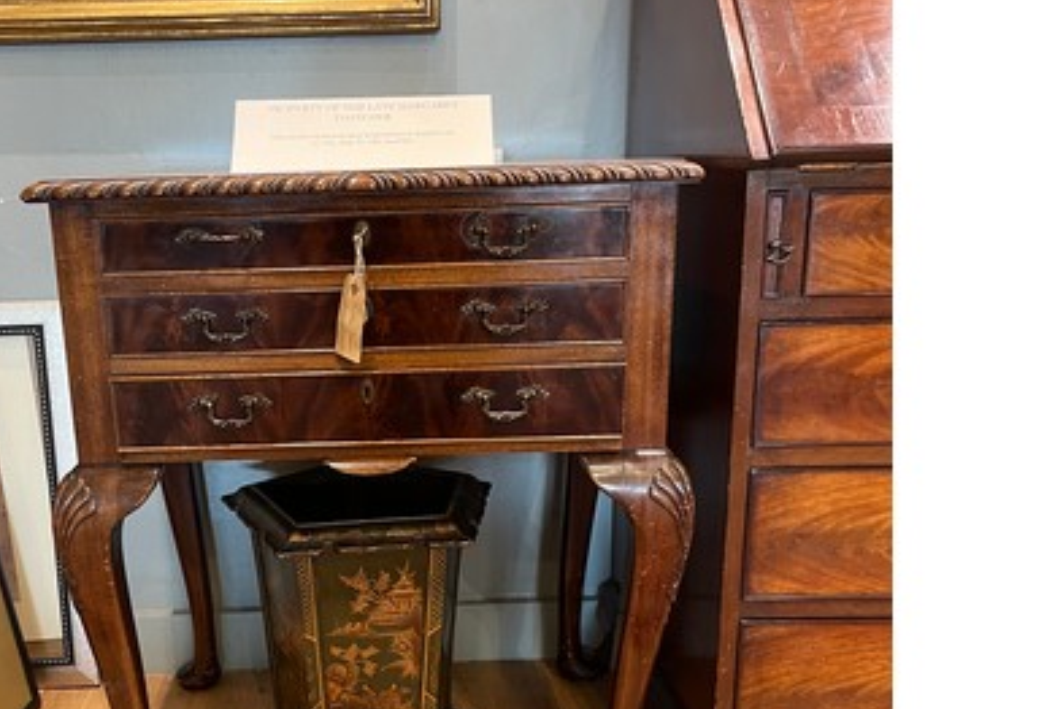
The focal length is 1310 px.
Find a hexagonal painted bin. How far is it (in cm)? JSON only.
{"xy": [361, 634], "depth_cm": 142.0}
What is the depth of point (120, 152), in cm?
158.5
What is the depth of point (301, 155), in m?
1.35
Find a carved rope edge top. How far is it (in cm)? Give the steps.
Position in the image: (369, 179)
Edges: (22, 190), (699, 169)
Span in the image = √((699 - 22)² + (190 - 169)²) = 677 px
Actual span ≈ 59.9 cm
Distance from the camera = focal length × actual span / span in the image = 1310 × 59.9 / 677 = 115.9 cm
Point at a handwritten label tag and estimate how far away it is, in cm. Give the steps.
Position in the image: (352, 301)
Edges: (347, 358), (363, 223)
Span in the image = √((363 - 347)² + (358 - 223)²) = 136 px
Actual span ≈ 12.2 cm
Distance from the camera = focal length × actual span / span in the image = 1310 × 12.2 / 136 = 117.5 cm
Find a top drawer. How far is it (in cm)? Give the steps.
Position in the image: (377, 236)
Edges: (101, 247), (626, 231)
Span in the image = √((626 - 101)² + (247 - 231)²) = 525 px
Actual span ≈ 47.8 cm
Distance from the camera = focal length × actual span / span in the image = 1310 × 47.8 / 525 = 119.3 cm
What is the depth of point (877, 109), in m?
1.17
